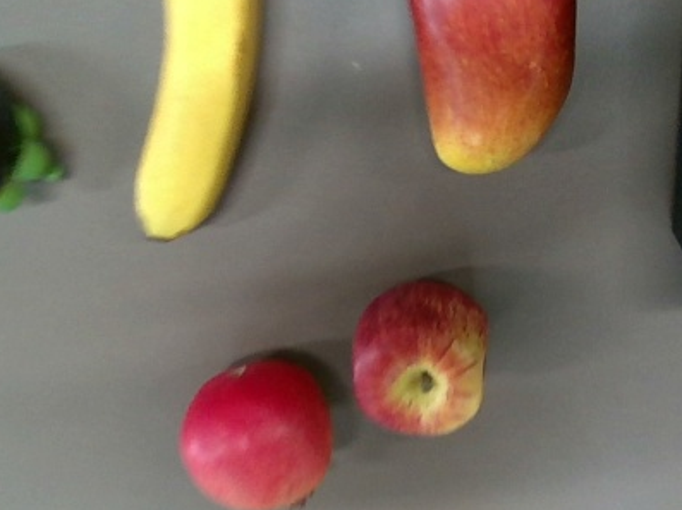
> Imagine showing someone this image flipped left-to-right; which object would they see farther right, the plain red round fruit at pixel [256, 437] or the apple?
the plain red round fruit
> After turning the image 90 degrees counterclockwise, is the plain red round fruit at pixel [256, 437] above or below the apple?
below
> Would a line sliding down from the top of the photo reach the plain red round fruit at pixel [256, 437] before the apple?
no
